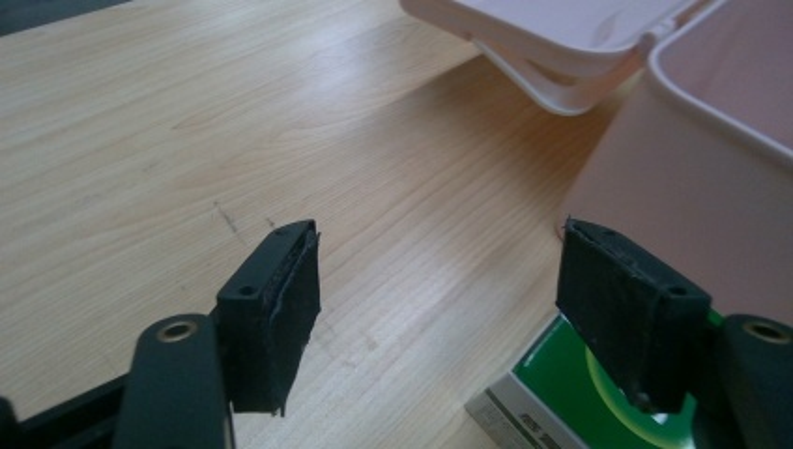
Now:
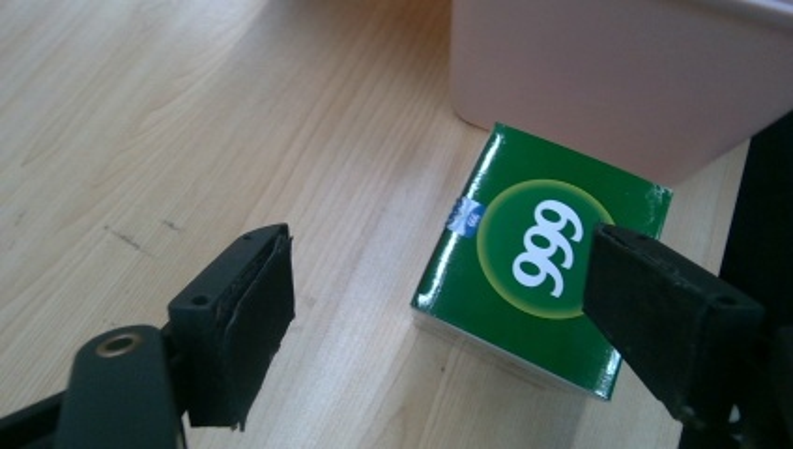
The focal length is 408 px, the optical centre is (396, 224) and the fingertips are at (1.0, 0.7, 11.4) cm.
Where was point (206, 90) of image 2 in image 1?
[346, 130]
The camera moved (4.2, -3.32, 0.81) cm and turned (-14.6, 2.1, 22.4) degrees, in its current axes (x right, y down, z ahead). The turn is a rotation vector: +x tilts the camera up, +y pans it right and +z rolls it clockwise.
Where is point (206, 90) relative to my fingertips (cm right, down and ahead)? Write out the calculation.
Match in image 1: (346, 130)
Lens distortion: small
Corrected for the turn = (346, 130) rotated by (14.6, -2.1, -22.4) degrees = (269, 46)
Parallax in x = 269 - 206 = 63 px
Pixels from centre = 269 - 396 = -127 px
Depth = (focal length * move right - pixels from centre * move ahead) / parallax = (408 * 4.2 - (-127) * 0.81) / 63 = (1713.6 - (-102.87)) / 63 = 1816.47 / 63 = 28.8 cm
Right of the camera ~ -13.5 cm
Down from the camera ~ -9.5 cm
From the fingertips = (right, down, depth) - fingertips = (-13.5, -9.5, 28.8) - (1.0, 0.7, 11.4) = (-14.5, -10.2, 17.4) cm
Would the fingertips close on that exact spot? no
